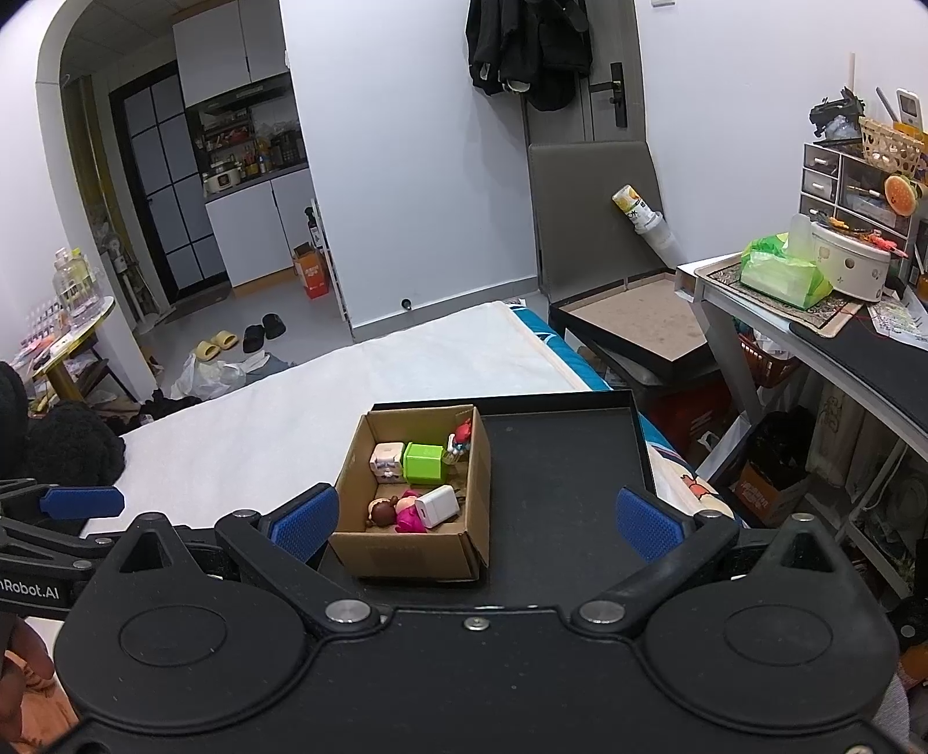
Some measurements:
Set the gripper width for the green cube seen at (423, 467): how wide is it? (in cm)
Roughly 5.5 cm
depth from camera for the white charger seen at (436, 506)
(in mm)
Roughly 502 mm
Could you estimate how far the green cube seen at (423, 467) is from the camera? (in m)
Roughly 0.547 m
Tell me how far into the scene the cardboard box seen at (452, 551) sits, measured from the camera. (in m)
Roughly 0.403 m
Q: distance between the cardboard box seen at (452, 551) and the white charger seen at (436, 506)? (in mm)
Roughly 103 mm
